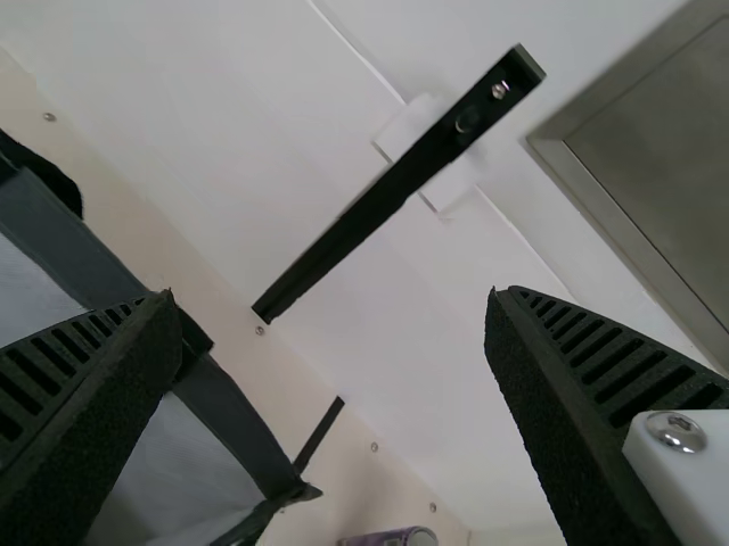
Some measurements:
Operator: how far away is pixel (502,477) from the camera in this shot
(Unit: cm) Leave out the unit.
Robot: 64.4
Operator: Pixel (267,57) or pixel (51,371): which one is nearer the camera?
Robot: pixel (51,371)
Operator: Along the viewing direction, how far away is pixel (133,44)? (Unit: cm) Leave out the unit.
Robot: 54.8
Operator: From this vantage point, how far off is pixel (616,146)? (Unit: cm) Leave out the unit.
Robot: 51.7
Operator: How far is pixel (481,224) from me, looking through this camera? (Unit: cm) Leave out the unit.
Robot: 46.2
Operator: Can you tell how far pixel (420,247) is from the camera? (Unit: cm) Leave out the unit.
Robot: 51.0
